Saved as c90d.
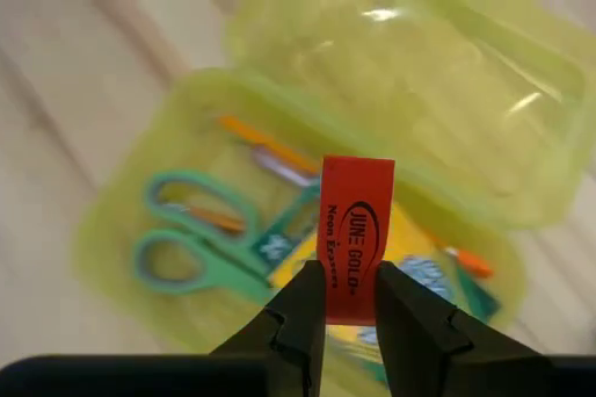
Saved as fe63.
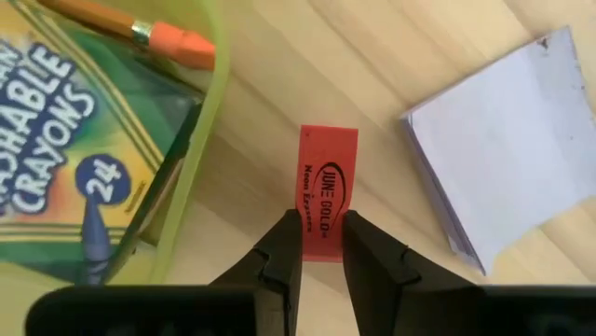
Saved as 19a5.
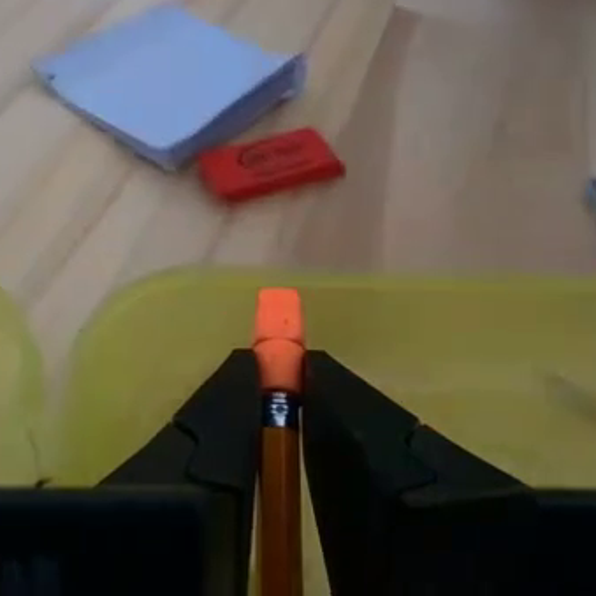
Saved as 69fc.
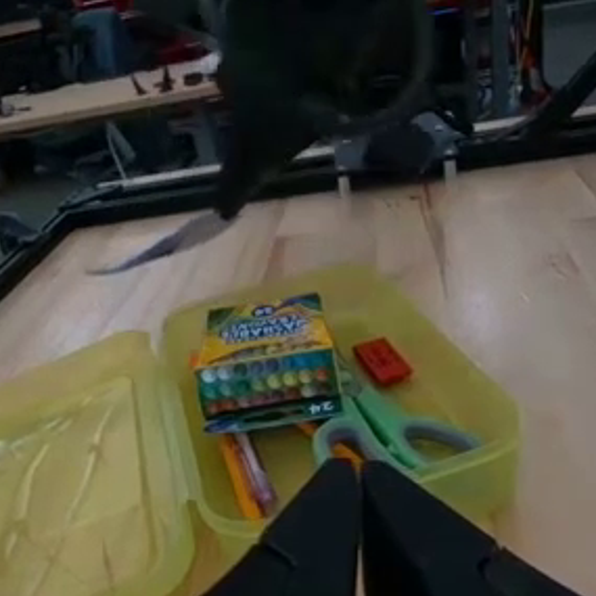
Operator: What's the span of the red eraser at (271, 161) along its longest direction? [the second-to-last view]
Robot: About 48 millimeters.
